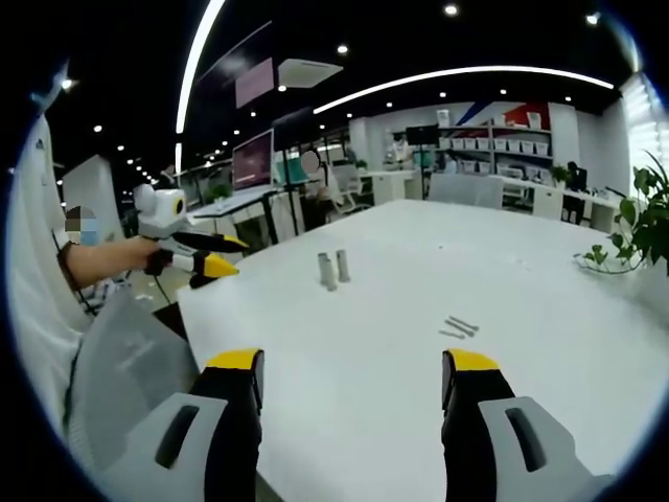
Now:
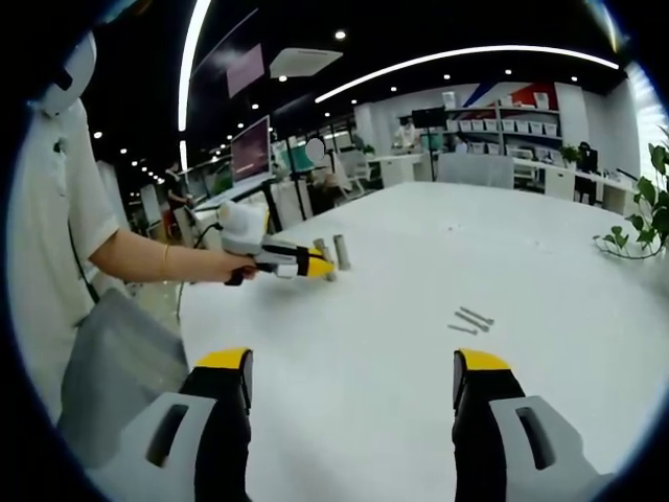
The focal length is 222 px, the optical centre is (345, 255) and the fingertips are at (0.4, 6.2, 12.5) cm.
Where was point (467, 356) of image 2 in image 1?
[456, 356]
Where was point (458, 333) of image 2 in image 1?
[447, 337]
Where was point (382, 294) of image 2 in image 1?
[378, 304]
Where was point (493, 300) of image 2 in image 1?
[480, 311]
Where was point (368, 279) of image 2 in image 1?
[364, 291]
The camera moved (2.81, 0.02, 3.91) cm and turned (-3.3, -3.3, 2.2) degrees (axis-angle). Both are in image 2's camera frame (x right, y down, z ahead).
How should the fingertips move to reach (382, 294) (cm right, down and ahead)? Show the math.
Match in image 1: (378, 304)
Lens distortion: too large to triangulate
Estimated depth ≈ 32.9 cm
Right of the camera = (x − centre x) × depth / focal length = (382 − 345) × 32.9 / 222 = 5.5 cm
Down from the camera = (y − centre y) × depth / focal length = (294 − 255) × 32.9 / 222 = 5.8 cm
From the fingertips = (right, down, depth) − fingertips = (5.5, 5.8, 32.9) − (0.4, 6.2, 12.5) = (5.1, -0.4, 20.4) cm
Is that point where the fingertips would close? no
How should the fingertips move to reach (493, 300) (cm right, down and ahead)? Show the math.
Match in image 1: (480, 311)
Lens distortion: too large to triangulate
Estimated depth ≈ 25.7 cm
Right of the camera ≈ 20.8 cm
Down from the camera ≈ 6.4 cm
From the fingertips = (right, down, depth) − fingertips = (20.8, 6.4, 25.7) − (0.4, 6.2, 12.5) = (20.4, 0.2, 13.2) cm
Is that point where the fingertips would close? no
